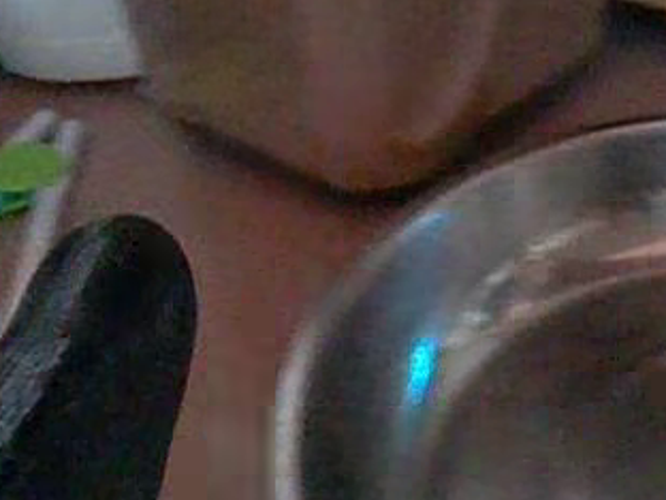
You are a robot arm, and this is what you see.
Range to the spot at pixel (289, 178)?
Around 25.7 centimetres.
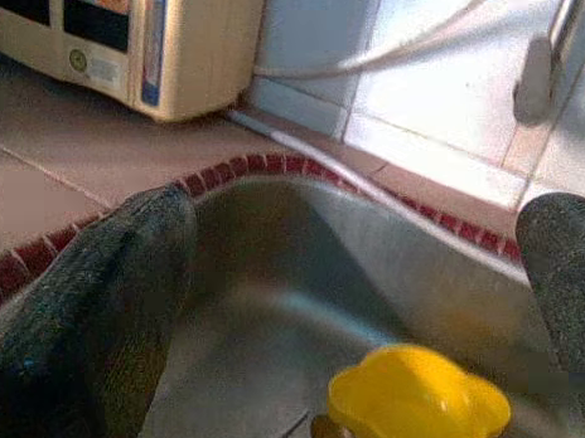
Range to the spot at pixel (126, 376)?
Around 7.1 centimetres.
